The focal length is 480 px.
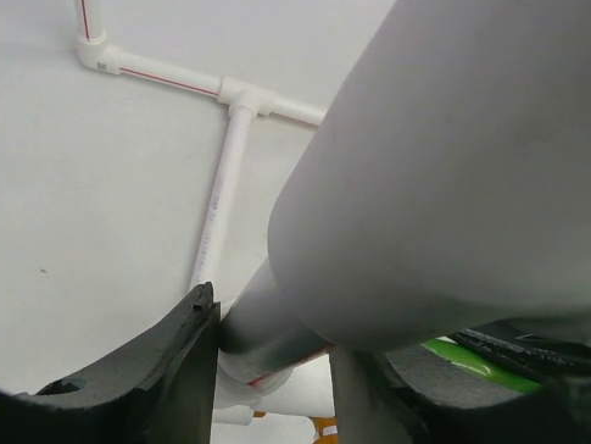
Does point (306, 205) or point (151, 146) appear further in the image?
point (151, 146)

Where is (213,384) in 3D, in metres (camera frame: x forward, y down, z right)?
(0.121, 0.042, -0.022)

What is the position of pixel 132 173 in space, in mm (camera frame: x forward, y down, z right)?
(518, -52, -183)

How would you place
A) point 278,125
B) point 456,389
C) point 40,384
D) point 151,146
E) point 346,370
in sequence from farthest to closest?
point 278,125
point 151,146
point 40,384
point 346,370
point 456,389

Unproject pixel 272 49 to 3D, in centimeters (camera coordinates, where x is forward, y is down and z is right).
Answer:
(65.9, -23.5, -3.6)

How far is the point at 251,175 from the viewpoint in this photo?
0.57 metres

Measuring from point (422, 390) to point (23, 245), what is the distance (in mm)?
477

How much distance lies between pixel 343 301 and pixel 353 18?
0.74 m

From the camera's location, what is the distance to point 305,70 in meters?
0.67

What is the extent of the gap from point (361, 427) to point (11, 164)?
0.50 metres

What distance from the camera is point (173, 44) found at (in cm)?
60.2

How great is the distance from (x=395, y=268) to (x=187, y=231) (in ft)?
1.54

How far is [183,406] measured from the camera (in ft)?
0.28

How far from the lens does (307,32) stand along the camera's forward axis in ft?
2.29

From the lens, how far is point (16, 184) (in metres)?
0.47

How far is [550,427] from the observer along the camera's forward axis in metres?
0.03

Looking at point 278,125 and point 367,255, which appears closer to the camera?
point 367,255

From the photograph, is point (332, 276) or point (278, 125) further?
point (278, 125)

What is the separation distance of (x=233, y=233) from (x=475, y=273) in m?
0.48

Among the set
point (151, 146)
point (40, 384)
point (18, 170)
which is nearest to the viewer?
point (40, 384)

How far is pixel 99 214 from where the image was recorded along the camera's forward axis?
0.49m

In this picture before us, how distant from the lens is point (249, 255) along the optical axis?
1.738 feet

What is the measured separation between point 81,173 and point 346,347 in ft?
1.55
